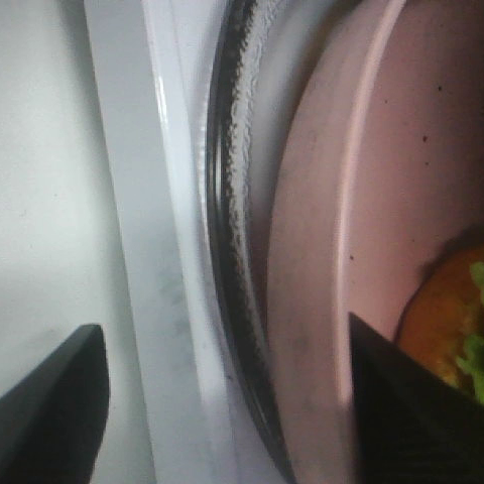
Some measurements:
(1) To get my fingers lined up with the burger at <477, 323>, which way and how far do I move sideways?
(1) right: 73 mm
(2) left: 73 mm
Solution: (1) right: 73 mm
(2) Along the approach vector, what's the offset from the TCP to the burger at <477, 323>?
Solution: 29 mm
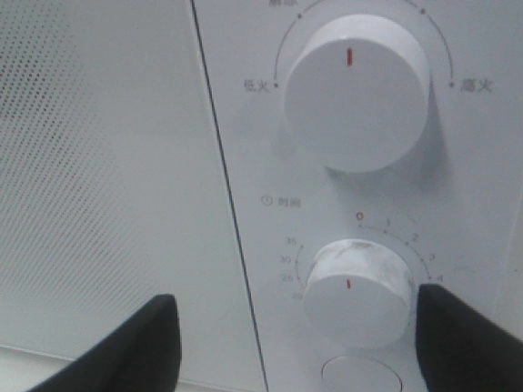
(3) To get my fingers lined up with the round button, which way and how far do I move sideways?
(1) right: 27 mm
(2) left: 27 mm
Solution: (1) right: 27 mm
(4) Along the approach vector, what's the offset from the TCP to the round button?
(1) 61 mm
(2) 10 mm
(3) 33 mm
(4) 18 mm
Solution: (1) 61 mm
